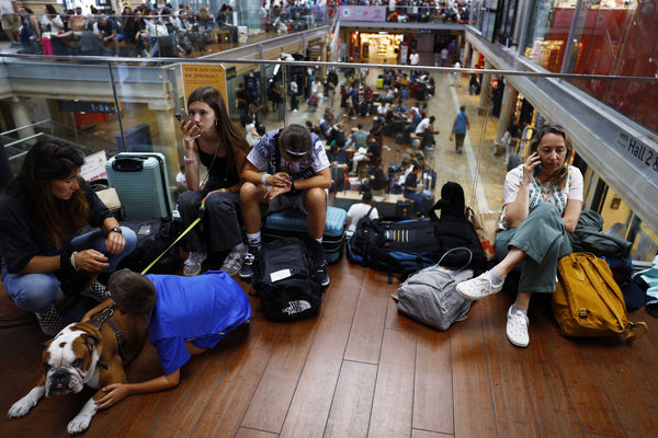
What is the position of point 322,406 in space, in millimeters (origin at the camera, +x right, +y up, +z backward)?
(-30, -924, -2039)

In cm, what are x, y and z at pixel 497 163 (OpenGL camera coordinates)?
(146, 48, -360)

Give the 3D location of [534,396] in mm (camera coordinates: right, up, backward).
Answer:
(1046, -907, -2111)

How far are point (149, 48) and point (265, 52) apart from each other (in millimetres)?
6509

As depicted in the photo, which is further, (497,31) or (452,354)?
(497,31)

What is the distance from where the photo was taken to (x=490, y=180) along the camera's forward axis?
12.0 ft

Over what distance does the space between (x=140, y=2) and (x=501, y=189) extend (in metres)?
16.0

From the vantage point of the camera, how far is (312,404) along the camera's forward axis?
6.72ft

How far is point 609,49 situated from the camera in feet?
21.9

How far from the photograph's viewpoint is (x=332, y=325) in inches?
101

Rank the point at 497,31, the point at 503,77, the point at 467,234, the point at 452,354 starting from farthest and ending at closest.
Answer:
the point at 497,31
the point at 503,77
the point at 467,234
the point at 452,354

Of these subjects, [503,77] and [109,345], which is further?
[503,77]

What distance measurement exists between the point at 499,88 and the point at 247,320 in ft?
9.71

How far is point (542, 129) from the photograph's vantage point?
8.63 ft

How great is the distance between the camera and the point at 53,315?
2428 mm

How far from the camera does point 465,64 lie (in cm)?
2820

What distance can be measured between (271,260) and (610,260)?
7.24 feet

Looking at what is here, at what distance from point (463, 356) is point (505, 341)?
1.04 feet

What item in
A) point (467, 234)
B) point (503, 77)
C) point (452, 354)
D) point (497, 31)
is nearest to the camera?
point (452, 354)

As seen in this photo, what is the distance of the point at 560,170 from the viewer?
8.68 feet

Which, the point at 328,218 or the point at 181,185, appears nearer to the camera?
the point at 328,218

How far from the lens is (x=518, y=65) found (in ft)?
41.2

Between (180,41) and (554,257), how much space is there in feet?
35.2
